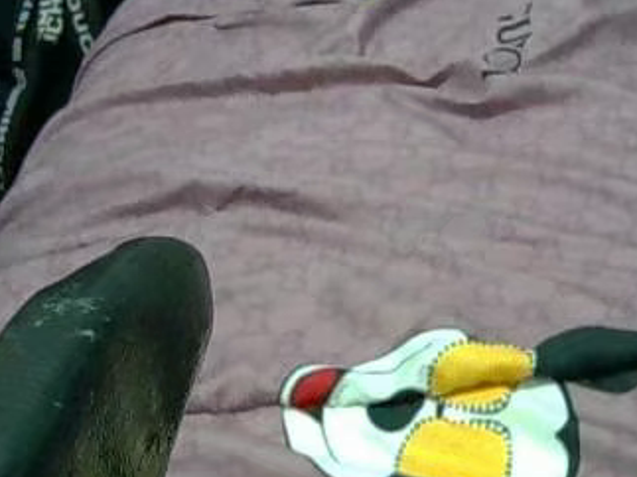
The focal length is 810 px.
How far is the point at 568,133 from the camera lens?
0.412m

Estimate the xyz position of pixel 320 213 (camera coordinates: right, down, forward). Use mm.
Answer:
(1, -12, 395)

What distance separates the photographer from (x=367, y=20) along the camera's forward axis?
22.16 inches

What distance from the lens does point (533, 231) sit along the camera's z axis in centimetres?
35.3

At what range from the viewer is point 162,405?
9.0cm

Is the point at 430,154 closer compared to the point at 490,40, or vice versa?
the point at 430,154

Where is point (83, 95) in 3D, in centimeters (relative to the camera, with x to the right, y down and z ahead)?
(-16.3, -10.0, 58.5)

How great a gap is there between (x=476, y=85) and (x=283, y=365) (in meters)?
0.230

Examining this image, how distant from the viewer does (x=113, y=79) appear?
58.5cm

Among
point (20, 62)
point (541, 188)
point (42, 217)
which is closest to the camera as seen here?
point (541, 188)

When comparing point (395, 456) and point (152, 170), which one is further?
point (152, 170)

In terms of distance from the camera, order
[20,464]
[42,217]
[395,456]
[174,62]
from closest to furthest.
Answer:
[20,464]
[395,456]
[42,217]
[174,62]

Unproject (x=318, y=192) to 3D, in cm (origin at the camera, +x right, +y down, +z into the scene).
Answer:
(0.0, -2.3, 40.1)

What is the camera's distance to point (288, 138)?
455 mm

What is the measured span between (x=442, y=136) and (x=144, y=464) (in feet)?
1.205

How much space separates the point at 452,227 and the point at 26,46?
82.8 cm

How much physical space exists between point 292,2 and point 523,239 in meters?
0.353

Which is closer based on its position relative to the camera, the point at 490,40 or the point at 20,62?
the point at 490,40

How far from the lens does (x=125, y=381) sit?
0.252ft

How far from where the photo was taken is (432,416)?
0.925 feet

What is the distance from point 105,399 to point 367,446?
8.47 inches

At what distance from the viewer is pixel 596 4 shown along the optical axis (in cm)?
50.5

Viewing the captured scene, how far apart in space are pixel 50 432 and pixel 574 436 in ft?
0.754
